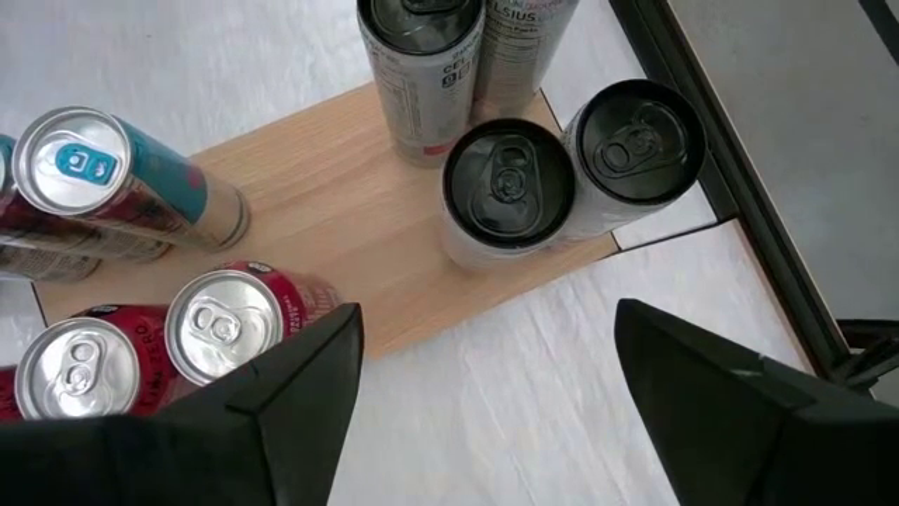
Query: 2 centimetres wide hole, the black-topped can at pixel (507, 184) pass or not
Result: No
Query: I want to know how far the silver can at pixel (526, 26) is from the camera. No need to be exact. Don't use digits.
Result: Twenty-two centimetres
